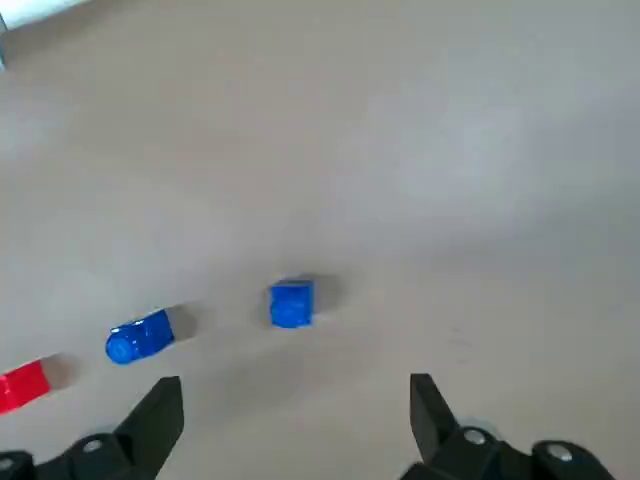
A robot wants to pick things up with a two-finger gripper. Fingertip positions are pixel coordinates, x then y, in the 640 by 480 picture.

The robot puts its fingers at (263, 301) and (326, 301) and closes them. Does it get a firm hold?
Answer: Yes

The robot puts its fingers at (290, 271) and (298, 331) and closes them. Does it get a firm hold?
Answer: Yes

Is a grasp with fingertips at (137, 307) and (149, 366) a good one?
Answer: Yes

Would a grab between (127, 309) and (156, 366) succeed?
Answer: Yes

